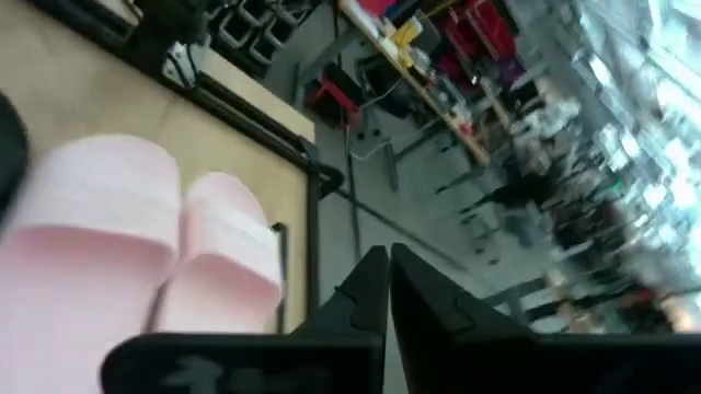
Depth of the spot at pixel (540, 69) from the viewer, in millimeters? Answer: 4628
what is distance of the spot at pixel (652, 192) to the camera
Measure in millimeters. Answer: 3857
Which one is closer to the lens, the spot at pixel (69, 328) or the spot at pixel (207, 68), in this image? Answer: spot at pixel (69, 328)
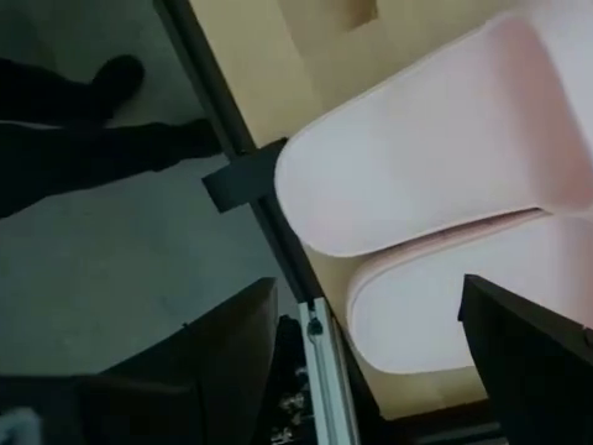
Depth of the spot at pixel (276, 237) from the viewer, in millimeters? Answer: 254
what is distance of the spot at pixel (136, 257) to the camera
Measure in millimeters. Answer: 1128
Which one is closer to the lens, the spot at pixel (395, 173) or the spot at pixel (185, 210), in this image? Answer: spot at pixel (395, 173)
